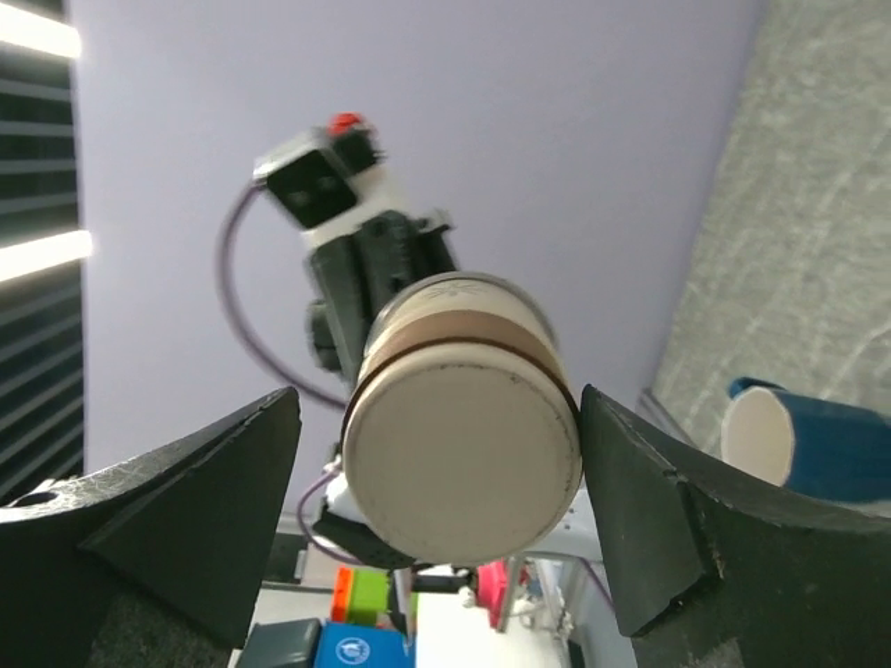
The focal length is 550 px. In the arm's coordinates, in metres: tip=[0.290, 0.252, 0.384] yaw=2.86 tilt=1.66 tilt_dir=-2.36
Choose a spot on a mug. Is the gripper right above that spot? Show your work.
Mug: pixel (817, 448)
Where the gripper would land: (436, 399)
Offset right in the picture ≈ -0.090 m (as if seen from straight overhead; perspective puts the point's pixel right of the landing spot)
Offset up in the picture ≈ 0.189 m (as if seen from straight overhead; perspective puts the point's pixel below the landing spot)
Picture right, in the arm's axes = (cos(yaw), sin(yaw)) = (cos(2.86), sin(2.86)) = (-0.961, 0.278)
Picture up, in the arm's axes = (-sin(yaw), cos(yaw)) = (-0.278, -0.961)
Move = offset right * picture right + offset up * picture up = -0.090 * (-0.961, 0.278) + 0.189 * (-0.278, -0.961) = (0.034, -0.207) m
New position = tip + move = (0.290, 0.252) + (0.034, -0.207) = (0.324, 0.045) m
Length of the move = sqrt(0.034^2 + (-0.207)^2) = 0.210 m
Lined up (within 0.02 m)? 0.210 >= 0.02, so no
